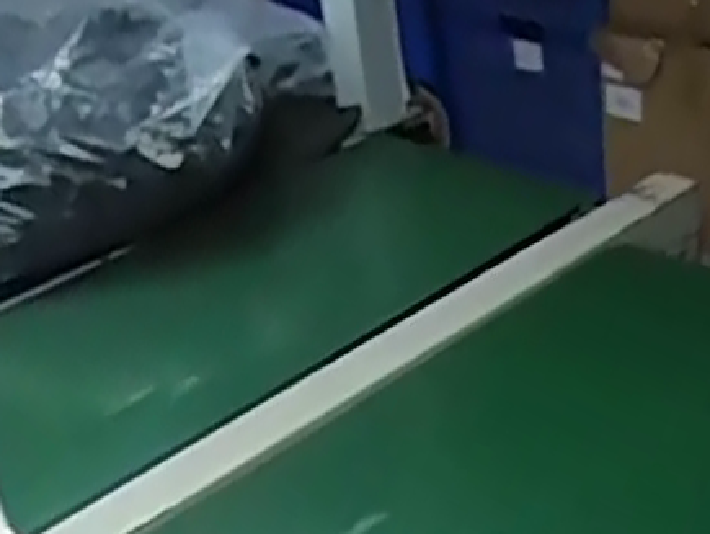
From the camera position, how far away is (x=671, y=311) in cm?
85.9

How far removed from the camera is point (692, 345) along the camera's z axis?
2.809 ft

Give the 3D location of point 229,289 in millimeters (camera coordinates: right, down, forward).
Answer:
(-105, 20, 1059)

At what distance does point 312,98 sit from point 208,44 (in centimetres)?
18.0

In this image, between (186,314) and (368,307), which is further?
(368,307)

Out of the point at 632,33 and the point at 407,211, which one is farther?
the point at 632,33

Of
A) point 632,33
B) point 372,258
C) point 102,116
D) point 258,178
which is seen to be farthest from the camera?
point 632,33

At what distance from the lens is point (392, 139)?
1020 mm

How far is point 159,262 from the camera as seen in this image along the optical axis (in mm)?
990

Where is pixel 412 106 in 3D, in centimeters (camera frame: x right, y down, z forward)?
(5.0, -13.7, 108.1)

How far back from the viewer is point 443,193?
1088 millimetres

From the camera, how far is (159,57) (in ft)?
2.964

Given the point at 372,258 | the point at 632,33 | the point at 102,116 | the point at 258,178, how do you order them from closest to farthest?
the point at 102,116
the point at 258,178
the point at 372,258
the point at 632,33

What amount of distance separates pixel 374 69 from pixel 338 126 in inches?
2.91

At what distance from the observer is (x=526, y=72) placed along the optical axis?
216.6 cm

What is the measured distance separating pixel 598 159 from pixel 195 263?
53.76 inches

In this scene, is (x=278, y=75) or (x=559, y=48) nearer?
(x=278, y=75)

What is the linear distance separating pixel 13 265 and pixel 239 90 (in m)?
0.200

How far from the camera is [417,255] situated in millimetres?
1133

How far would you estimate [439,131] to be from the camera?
1112 millimetres

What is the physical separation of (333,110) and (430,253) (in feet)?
0.516

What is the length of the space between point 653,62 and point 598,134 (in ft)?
0.680

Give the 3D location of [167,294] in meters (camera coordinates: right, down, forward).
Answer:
(-0.148, 0.022, 1.004)
